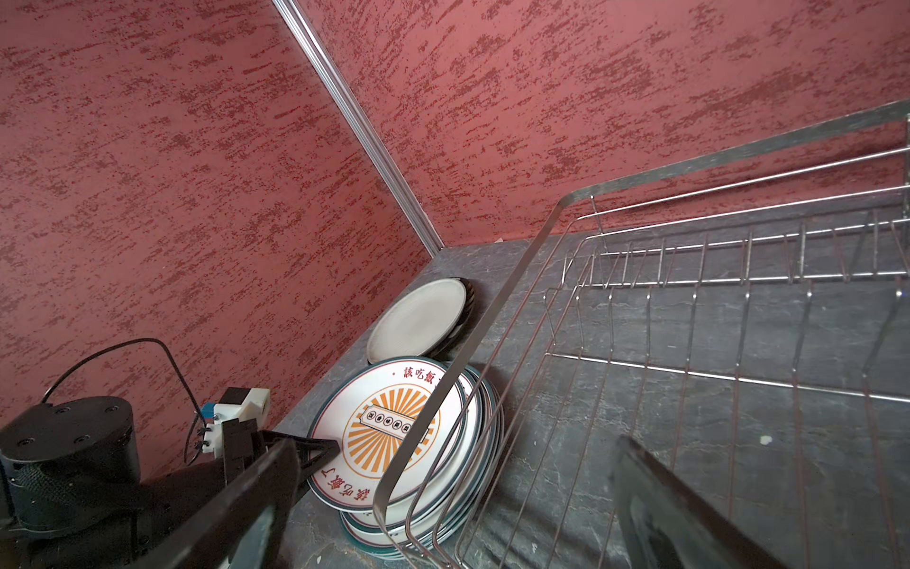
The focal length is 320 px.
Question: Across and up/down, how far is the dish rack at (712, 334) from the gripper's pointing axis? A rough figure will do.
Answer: Right: 0.25 m, down: 0.09 m

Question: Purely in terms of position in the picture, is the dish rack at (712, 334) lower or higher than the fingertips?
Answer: Higher

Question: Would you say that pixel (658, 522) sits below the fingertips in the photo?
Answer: Yes

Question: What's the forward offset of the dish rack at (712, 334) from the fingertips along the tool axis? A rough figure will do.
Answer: 0.18 m

